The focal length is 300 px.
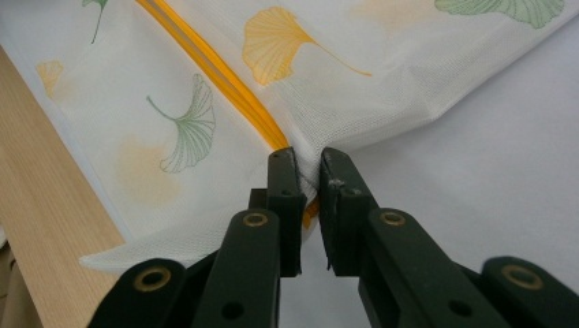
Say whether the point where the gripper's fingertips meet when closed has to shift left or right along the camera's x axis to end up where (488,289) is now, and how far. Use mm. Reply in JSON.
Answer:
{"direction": "right", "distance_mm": 30}

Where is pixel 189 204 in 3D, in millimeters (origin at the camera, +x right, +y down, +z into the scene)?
(-54, 22, 160)

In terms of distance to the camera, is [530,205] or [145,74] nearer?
[530,205]

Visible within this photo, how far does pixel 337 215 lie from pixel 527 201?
0.099 meters

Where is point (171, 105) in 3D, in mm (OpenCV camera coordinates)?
(-71, -35, 179)

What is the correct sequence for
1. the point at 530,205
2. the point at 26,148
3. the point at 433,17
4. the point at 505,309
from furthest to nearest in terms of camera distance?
1. the point at 26,148
2. the point at 433,17
3. the point at 530,205
4. the point at 505,309

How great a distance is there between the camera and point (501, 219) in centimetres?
12.3

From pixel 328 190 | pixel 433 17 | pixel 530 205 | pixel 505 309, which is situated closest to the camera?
pixel 505 309

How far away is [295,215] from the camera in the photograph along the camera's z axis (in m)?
0.077

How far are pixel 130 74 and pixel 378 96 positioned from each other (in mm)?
161

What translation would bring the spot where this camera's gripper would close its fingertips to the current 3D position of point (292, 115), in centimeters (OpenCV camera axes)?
(-0.7, -2.5, 0.4)

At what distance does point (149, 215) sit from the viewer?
0.536ft

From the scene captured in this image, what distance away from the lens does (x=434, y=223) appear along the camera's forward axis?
0.129 metres

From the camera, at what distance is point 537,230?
0.119m

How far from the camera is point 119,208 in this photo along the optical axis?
0.554 feet

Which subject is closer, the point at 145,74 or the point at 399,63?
the point at 399,63

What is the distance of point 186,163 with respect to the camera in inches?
6.48

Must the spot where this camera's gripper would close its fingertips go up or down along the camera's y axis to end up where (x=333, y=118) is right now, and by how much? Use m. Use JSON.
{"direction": "up", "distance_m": 0.024}

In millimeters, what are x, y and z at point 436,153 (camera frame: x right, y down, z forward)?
(69, -5, 138)

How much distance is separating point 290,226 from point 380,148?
0.274 ft

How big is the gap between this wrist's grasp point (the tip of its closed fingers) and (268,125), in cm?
4.3

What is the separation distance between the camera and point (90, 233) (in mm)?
185

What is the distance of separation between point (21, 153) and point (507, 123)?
30.6 centimetres

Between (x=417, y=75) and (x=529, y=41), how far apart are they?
0.062 metres

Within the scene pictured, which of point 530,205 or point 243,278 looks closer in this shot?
point 243,278

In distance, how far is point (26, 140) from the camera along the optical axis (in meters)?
0.218

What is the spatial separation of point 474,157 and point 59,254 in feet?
0.791
